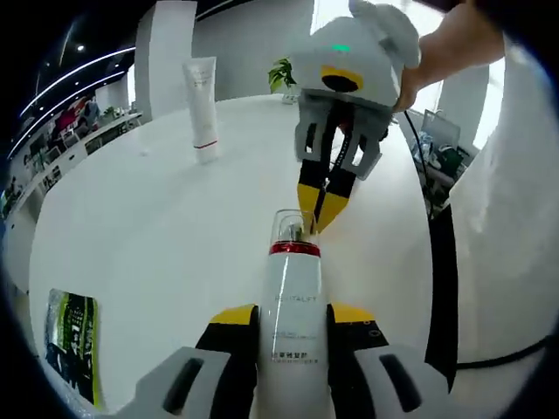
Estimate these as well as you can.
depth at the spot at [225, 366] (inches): 2
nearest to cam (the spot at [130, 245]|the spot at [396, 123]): spot at [130, 245]
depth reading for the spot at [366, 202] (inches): 9
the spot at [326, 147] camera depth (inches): 5
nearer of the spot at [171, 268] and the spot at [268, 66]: spot at [171, 268]
